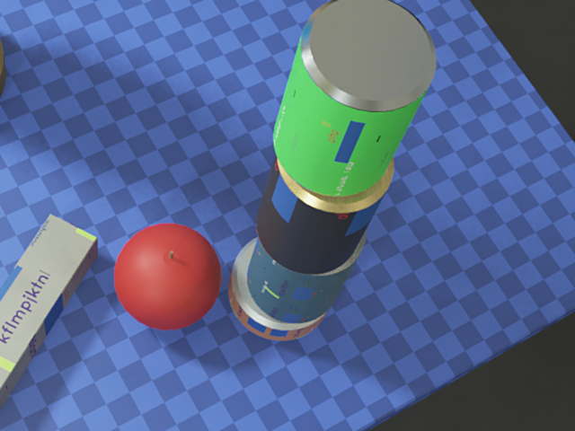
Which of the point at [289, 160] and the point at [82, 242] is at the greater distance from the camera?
point at [82, 242]
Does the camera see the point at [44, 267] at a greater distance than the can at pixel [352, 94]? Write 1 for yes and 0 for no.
1
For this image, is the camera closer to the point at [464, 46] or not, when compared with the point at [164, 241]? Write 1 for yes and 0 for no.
0
